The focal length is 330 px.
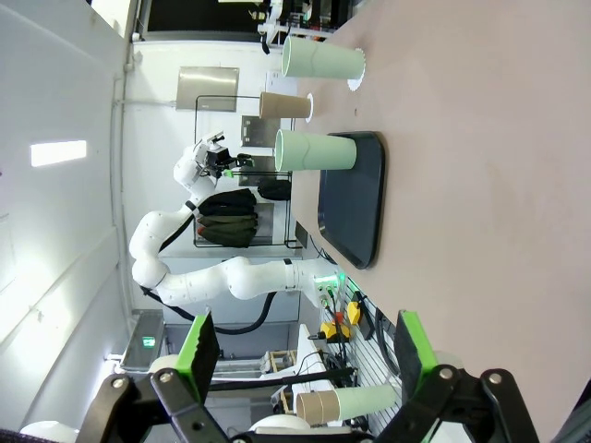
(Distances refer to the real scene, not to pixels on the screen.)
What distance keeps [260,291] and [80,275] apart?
2592mm

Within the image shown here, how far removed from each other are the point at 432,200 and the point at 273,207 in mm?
4317

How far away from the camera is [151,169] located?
408.8cm

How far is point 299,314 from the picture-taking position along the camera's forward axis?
4.801 meters

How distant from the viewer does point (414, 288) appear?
0.472 m

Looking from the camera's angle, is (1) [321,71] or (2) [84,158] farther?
(2) [84,158]

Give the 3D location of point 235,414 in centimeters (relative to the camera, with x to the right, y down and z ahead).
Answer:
(-68.7, 202.6, 330.8)

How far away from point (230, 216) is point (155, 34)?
275.8cm

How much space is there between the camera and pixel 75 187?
8.731ft

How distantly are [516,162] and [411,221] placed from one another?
8.44 inches

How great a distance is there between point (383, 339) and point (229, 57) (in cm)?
424.3

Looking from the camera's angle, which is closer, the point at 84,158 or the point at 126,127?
the point at 84,158

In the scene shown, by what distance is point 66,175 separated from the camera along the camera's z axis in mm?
2460

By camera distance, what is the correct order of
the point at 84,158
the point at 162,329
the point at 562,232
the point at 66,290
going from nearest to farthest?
1. the point at 562,232
2. the point at 66,290
3. the point at 84,158
4. the point at 162,329

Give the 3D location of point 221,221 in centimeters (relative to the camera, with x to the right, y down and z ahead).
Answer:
(-98.2, -14.6, 421.7)

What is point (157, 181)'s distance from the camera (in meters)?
4.140

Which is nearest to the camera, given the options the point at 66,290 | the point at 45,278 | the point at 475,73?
the point at 475,73

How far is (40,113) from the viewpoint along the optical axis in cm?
185.2

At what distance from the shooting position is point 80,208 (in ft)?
9.289

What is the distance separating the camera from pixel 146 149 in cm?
400.2

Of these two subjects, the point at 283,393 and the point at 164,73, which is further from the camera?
the point at 164,73

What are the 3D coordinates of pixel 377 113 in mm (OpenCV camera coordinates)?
(147, -223, 579)

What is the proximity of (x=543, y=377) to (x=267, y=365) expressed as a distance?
11.971 ft
